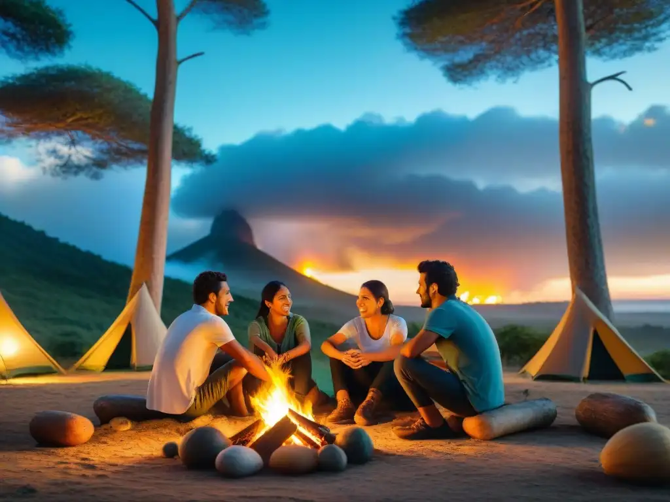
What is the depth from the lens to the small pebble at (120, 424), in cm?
414.1
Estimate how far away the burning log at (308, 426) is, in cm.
335.5
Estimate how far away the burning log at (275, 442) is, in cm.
323.8
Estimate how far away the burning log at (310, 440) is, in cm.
333.0
